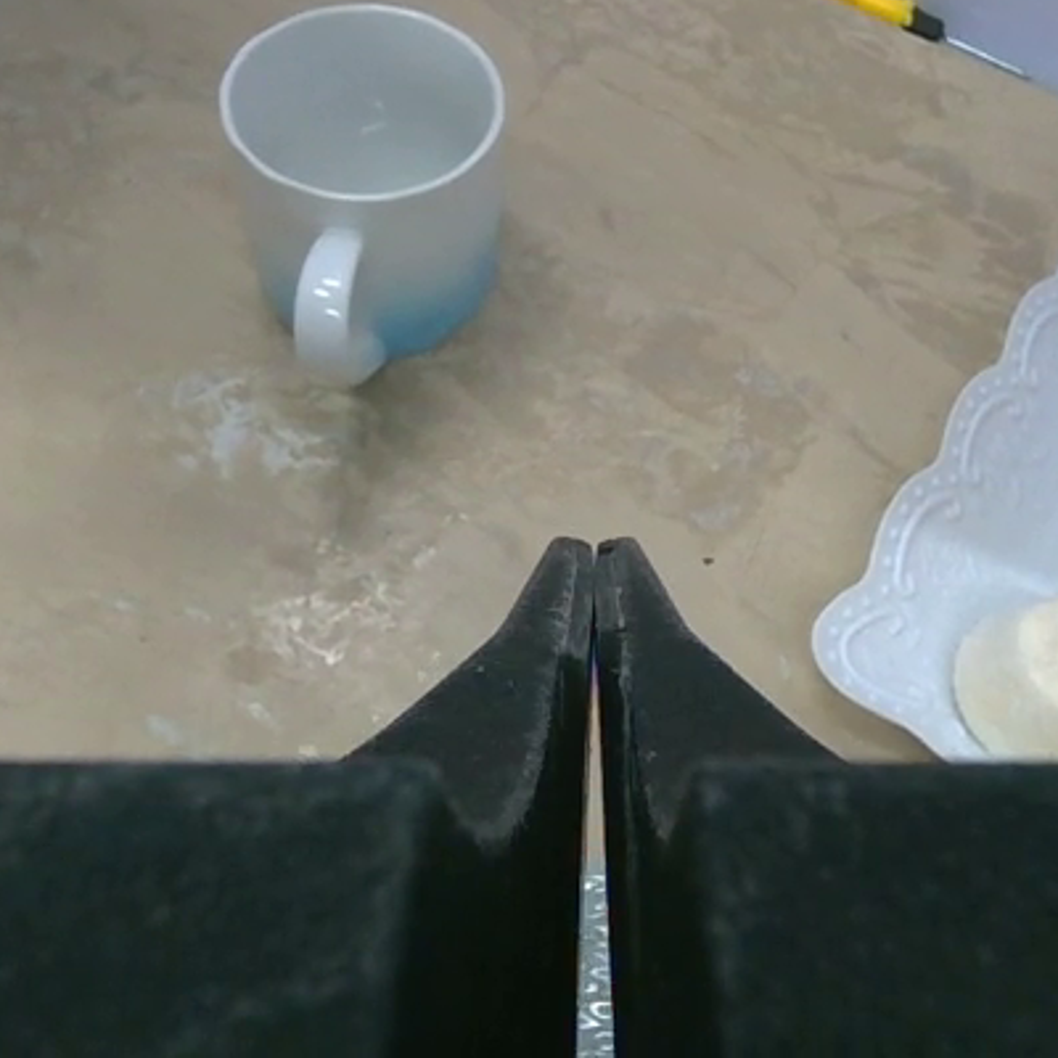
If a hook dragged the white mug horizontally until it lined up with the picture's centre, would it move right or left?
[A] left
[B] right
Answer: B
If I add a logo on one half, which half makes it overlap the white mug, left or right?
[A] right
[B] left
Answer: B
